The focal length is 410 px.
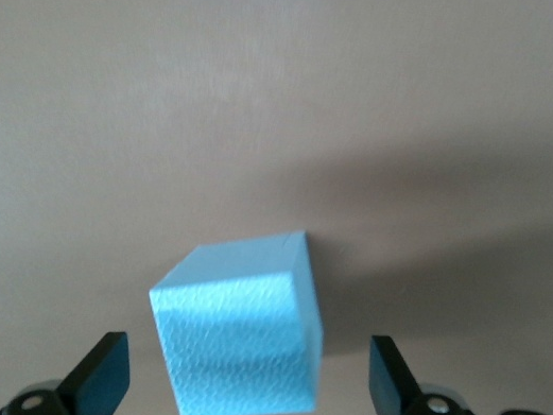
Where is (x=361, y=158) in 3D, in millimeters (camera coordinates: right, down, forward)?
(41, -24, 199)

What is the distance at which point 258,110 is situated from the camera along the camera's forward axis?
0.20 m

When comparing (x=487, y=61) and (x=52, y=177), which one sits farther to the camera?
(x=52, y=177)

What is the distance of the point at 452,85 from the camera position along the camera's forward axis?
187 mm

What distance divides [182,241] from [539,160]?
0.590 ft

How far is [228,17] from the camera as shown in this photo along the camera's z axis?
0.636 feet

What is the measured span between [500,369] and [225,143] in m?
0.18

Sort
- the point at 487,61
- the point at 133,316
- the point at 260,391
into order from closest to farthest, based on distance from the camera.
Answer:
1. the point at 260,391
2. the point at 487,61
3. the point at 133,316

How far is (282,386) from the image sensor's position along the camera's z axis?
151 mm

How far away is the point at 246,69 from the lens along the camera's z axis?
0.20 meters

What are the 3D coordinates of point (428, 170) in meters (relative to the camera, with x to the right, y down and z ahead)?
(0.073, -0.018, 0.196)

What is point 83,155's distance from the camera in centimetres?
21.9

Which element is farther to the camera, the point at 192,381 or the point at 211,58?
the point at 211,58

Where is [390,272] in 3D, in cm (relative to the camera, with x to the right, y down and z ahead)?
(5.7, 3.3, 20.8)

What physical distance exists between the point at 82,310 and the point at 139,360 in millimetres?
44

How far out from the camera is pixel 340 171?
0.20 meters

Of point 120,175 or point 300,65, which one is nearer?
point 300,65

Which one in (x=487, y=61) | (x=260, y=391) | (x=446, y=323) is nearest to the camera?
(x=260, y=391)

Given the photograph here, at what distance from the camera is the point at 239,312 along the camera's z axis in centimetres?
14.8

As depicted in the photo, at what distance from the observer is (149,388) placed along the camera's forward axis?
0.786 feet

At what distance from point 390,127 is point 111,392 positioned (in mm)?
158

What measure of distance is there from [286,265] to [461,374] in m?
0.13

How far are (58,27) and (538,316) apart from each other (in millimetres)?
282
